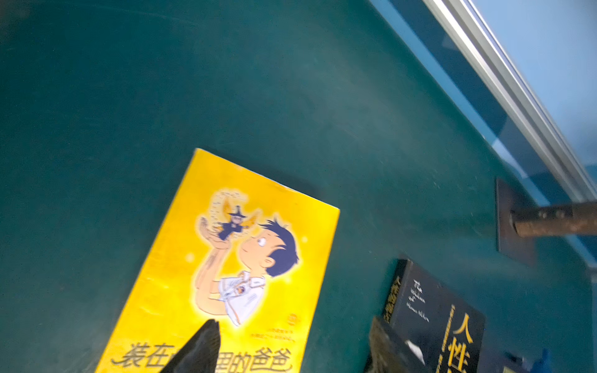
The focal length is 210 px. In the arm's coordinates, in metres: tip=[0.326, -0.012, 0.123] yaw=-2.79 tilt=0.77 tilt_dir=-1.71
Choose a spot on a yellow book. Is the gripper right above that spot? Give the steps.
Yellow book: at (226, 258)
Spot straight below the gripper: (248, 272)
Gap right in the picture ≈ -0.019 m
Gap up in the picture ≈ 0.012 m
Picture right, in the arm's axes = (cos(yaw), sin(yaw)) = (cos(-2.79), sin(-2.79)) = (-0.939, -0.344)
Picture up, in the arm's axes = (-sin(yaw), cos(yaw)) = (0.344, -0.939)
Move = gap right * picture right + gap up * picture up = -0.019 * (-0.939, -0.344) + 0.012 * (0.344, -0.939) = (0.022, -0.005) m
Target = tip + move = (0.326, -0.012) + (0.022, -0.005) = (0.348, -0.017) m
Length of the move = sqrt(0.022^2 + (-0.005)^2) = 0.023 m
Lined up (within 0.02 m)? 0.023 >= 0.02, so no
